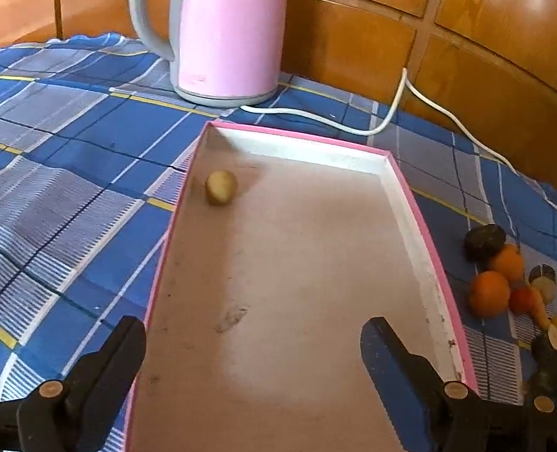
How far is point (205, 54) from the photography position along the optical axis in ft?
1.125

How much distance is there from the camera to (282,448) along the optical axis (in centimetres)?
14.6

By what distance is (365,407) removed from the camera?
0.170m

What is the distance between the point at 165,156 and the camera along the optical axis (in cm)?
30.5

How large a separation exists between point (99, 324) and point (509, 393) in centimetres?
29.4

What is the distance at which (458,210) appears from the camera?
1.133ft

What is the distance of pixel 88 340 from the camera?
0.539 feet

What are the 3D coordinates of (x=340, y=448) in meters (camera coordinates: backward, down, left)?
(-0.151, 0.119, -0.036)

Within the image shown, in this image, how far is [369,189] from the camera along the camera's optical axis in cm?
31.9

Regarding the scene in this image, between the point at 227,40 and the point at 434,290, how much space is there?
1.062 feet

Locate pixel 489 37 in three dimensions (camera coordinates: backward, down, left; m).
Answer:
(-0.385, -0.287, -0.331)

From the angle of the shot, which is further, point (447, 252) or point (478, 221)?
point (478, 221)

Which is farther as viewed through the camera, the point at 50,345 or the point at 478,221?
the point at 478,221

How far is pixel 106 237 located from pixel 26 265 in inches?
2.57

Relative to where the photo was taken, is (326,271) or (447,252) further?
(447,252)

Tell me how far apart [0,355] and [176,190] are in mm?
188

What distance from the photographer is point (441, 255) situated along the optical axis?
285 mm
